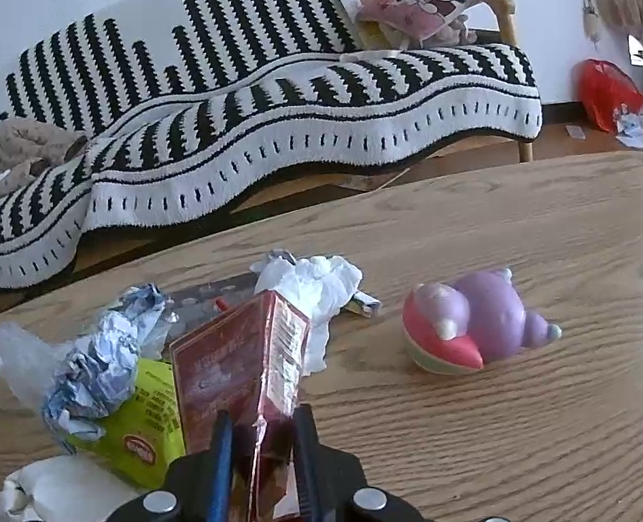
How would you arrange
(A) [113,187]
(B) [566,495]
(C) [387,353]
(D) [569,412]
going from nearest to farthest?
1. (B) [566,495]
2. (D) [569,412]
3. (C) [387,353]
4. (A) [113,187]

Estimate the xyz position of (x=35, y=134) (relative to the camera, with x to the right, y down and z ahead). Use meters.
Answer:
(-0.875, -0.438, 1.053)

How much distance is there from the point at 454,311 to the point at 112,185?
30.85 inches

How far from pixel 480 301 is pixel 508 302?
1.4 centimetres

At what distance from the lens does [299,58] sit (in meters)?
1.19

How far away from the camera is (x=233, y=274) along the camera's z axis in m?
0.33

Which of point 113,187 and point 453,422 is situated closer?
point 453,422

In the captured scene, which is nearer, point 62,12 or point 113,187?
point 113,187

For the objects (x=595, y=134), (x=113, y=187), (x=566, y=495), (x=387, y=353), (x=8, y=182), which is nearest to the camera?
(x=566, y=495)

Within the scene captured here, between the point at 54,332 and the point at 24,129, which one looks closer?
the point at 54,332

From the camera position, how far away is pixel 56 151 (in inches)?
37.53

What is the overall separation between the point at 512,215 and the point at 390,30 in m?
0.98

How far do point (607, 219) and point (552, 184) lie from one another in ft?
0.24

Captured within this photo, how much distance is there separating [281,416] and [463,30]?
3.899 feet

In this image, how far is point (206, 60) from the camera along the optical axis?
46.19 inches

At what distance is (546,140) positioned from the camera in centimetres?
165.0

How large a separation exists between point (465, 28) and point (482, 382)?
1113 millimetres

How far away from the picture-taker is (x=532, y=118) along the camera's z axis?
900mm

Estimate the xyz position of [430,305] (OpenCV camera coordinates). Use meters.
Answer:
(0.052, 0.020, 0.193)

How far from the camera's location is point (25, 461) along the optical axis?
200 mm

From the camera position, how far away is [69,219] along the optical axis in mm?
783

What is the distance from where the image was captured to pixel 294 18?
118.8cm

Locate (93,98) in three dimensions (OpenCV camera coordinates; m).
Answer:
(-0.708, -0.555, 1.139)
